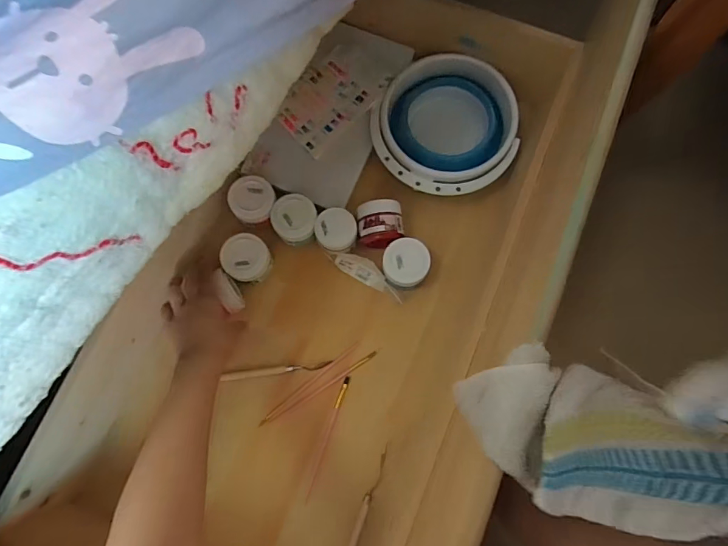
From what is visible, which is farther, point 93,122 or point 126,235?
point 126,235

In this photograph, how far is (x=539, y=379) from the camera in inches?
12.62

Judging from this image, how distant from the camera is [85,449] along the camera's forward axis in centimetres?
53.9

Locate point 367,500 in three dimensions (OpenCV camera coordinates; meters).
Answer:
(0.005, 0.289, 0.551)

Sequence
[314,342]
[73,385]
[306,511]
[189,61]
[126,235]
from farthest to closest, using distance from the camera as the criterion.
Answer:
1. [314,342]
2. [306,511]
3. [73,385]
4. [126,235]
5. [189,61]

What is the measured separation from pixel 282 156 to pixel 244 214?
0.332ft

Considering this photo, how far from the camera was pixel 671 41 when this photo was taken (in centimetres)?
39.0

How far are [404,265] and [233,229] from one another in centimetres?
24.9

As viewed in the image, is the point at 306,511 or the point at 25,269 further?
the point at 306,511

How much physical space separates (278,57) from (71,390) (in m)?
0.42

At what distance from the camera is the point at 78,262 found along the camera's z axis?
0.974ft

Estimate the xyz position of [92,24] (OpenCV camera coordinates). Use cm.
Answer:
(-15.3, -14.0, 24.6)

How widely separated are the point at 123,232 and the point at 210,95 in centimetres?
11.7

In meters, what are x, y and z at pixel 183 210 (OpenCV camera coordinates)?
(-0.144, -0.050, 0.346)

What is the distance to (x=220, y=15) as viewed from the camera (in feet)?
0.94

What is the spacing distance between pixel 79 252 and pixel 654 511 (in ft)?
1.14

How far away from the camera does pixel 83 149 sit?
10.16 inches

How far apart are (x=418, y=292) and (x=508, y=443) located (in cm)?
31.8

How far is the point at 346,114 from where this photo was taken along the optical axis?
626 millimetres

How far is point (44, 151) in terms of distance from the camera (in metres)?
0.25

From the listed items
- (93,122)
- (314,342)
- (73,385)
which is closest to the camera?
(93,122)

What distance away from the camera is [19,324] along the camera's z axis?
0.29m
